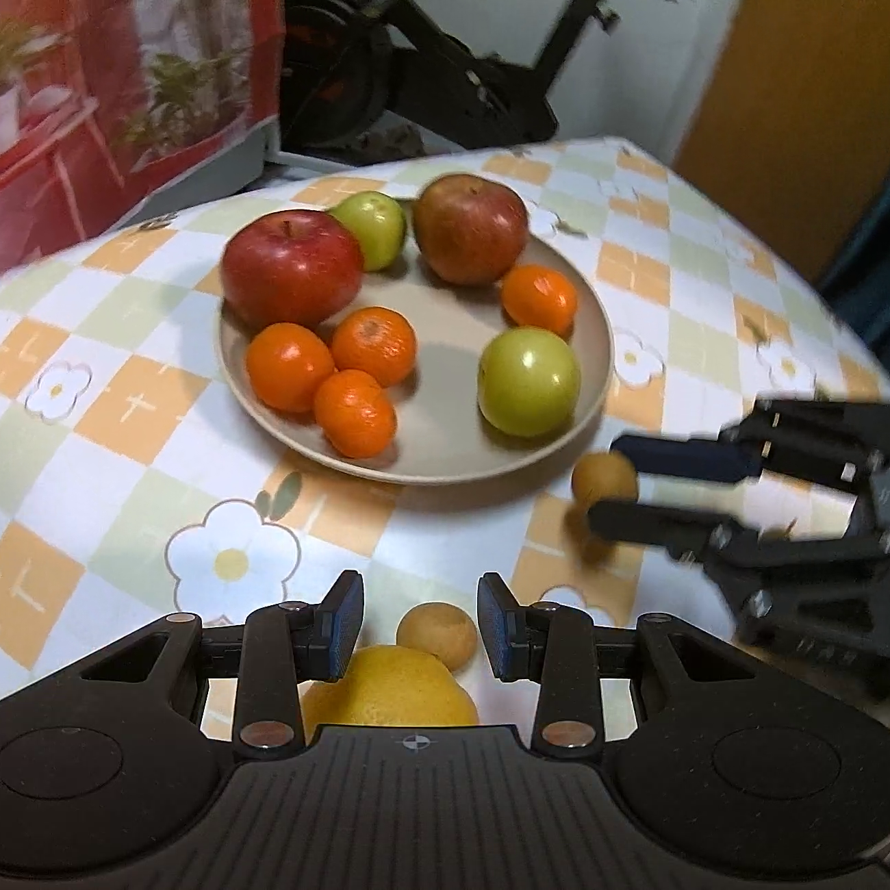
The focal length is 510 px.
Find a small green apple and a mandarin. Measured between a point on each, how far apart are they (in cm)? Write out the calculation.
Small green apple: at (528, 372), depth ≈ 20.0 cm
Mandarin: at (289, 359), depth ≈ 20.4 cm
Gap in the image plane ≈ 9.8 cm
Depth gap = 20.4 − 20.0 = 0.4 cm
Total distance = √(gap in the image plane² + depth gap²) = √(9.8² + 0.4²) = 9.8 cm
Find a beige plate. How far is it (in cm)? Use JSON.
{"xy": [445, 443], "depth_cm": 22.7}
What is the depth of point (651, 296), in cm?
30.3
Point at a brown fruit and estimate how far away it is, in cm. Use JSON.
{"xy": [467, 220], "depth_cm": 23.5}
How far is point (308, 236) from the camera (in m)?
0.21
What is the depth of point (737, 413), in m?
0.26
